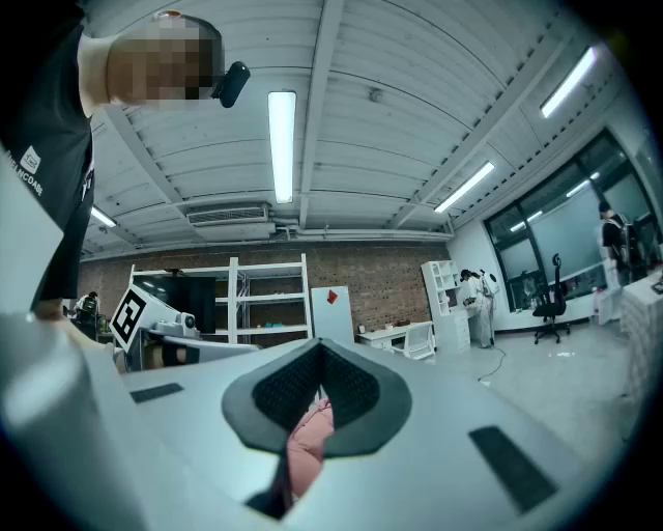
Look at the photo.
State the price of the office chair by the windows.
Can't tell from the photo.

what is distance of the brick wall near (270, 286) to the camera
About 2.49 m.

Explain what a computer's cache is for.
A cache keeps frequently used data close at hand so the computer can access it faster.

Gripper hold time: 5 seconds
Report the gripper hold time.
5 seconds.

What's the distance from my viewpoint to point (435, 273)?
About 2.83 m.

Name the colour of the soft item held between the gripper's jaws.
Pink.

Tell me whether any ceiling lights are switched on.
Yes, they are on.

